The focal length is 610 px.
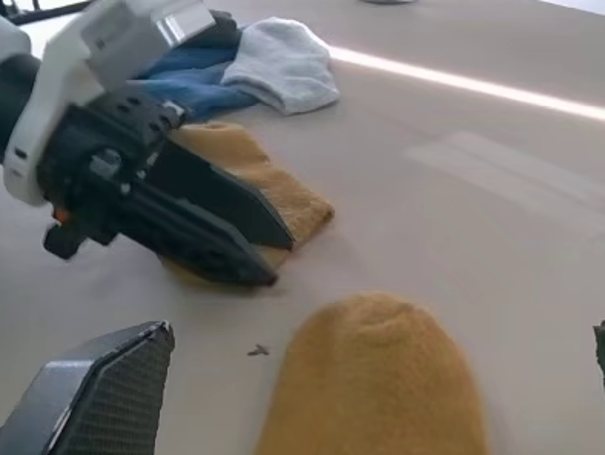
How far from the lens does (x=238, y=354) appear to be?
0.787ft

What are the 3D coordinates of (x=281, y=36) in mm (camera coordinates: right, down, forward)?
(-18, -166, 543)

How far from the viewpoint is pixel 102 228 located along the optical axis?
0.851 ft

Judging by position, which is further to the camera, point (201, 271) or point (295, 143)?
point (295, 143)

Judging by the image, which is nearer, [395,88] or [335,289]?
[335,289]

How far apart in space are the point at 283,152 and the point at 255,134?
0.036 metres

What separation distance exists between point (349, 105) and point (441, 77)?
97 mm

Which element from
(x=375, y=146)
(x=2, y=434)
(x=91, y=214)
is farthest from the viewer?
(x=375, y=146)

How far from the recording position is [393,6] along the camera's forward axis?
0.705 meters

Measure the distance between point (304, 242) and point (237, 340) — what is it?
7.5 cm

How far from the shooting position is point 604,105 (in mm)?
456

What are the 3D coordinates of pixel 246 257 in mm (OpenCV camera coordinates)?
(-24, 14, 266)

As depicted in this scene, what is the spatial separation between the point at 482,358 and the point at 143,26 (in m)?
0.182

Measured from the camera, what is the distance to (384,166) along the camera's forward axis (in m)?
0.375

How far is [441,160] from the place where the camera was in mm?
380

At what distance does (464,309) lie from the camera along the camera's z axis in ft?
0.846

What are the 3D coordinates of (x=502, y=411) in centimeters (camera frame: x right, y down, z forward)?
(7.3, 6.7, 21.2)

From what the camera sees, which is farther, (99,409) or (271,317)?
(271,317)

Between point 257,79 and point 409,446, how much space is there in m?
0.333

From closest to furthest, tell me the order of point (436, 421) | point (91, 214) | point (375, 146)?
point (436, 421) < point (91, 214) < point (375, 146)

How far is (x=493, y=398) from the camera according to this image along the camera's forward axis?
21.7 centimetres

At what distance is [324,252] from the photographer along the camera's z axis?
29.6 cm
